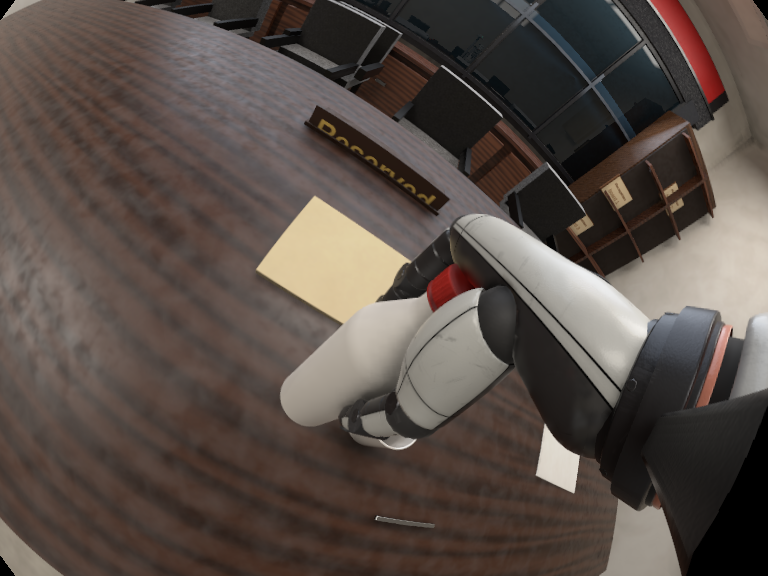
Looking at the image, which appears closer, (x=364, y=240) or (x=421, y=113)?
(x=364, y=240)

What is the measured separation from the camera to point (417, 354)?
0.373ft

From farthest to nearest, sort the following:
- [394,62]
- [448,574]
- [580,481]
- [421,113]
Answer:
1. [394,62]
2. [421,113]
3. [580,481]
4. [448,574]

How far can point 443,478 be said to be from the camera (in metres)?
0.478

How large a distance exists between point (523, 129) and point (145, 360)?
3463 mm

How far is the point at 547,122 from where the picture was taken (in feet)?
7.610

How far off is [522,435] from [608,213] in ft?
9.630

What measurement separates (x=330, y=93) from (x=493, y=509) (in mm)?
1412

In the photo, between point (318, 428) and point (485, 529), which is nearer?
point (318, 428)

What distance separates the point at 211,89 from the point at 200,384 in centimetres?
81.2

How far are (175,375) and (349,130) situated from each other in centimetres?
72.2

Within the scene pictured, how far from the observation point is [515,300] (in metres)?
0.093

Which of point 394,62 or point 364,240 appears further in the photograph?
point 394,62

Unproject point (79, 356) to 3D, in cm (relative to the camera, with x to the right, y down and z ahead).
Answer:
(-45.5, 10.2, 23.4)

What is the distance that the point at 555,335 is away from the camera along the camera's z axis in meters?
0.073

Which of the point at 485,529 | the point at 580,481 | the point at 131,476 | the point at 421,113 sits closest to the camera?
the point at 131,476

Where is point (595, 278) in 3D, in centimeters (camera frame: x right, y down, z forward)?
(7.4, -0.3, 8.0)

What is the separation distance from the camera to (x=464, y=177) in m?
1.126

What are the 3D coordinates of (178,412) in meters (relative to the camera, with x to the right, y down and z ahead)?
(-0.296, 0.179, 0.303)

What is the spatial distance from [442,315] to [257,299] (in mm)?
415

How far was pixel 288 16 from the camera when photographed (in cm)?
163.0

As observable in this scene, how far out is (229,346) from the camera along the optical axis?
39.0 centimetres

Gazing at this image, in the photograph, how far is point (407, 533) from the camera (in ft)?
1.262
